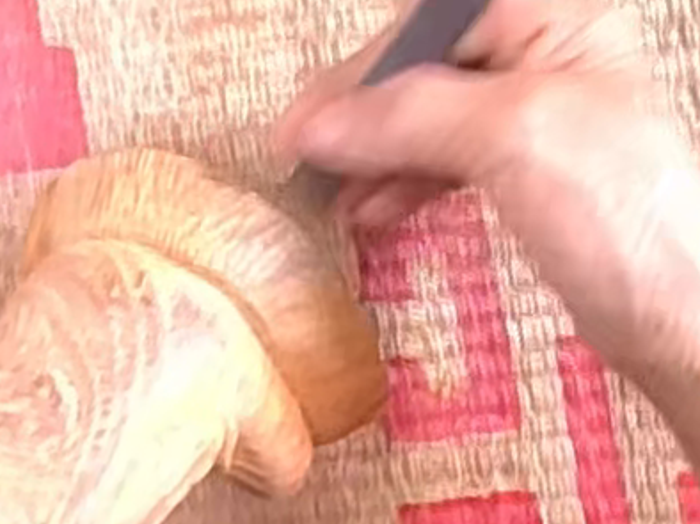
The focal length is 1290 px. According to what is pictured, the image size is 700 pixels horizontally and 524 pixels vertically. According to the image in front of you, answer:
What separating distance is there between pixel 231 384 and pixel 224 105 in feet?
0.37

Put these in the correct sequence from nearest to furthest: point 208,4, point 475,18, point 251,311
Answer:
1. point 475,18
2. point 251,311
3. point 208,4

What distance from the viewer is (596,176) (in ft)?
0.95

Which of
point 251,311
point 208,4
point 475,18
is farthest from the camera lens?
point 208,4

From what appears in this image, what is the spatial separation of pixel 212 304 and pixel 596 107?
0.368 feet

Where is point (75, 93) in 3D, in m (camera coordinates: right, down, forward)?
(-0.089, -0.055, 0.418)

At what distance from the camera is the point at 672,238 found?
290 millimetres

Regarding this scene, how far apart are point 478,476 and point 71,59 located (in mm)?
186

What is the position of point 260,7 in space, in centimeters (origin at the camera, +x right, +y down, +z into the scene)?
(-2.9, -8.1, 40.9)

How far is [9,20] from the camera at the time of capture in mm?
420

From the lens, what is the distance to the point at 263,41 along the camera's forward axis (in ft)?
1.34

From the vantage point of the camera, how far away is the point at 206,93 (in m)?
0.41

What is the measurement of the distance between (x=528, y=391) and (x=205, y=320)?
0.12 metres

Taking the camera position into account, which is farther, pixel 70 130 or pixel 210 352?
pixel 70 130

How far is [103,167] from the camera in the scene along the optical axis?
357mm

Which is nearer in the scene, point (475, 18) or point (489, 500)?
point (475, 18)

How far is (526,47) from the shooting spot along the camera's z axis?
1.010 feet

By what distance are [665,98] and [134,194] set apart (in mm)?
166

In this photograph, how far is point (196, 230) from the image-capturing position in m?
0.34

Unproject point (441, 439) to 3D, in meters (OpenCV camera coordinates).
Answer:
(0.029, 0.056, 0.410)

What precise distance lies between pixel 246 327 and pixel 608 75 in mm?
116

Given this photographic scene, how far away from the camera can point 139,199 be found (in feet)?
1.14
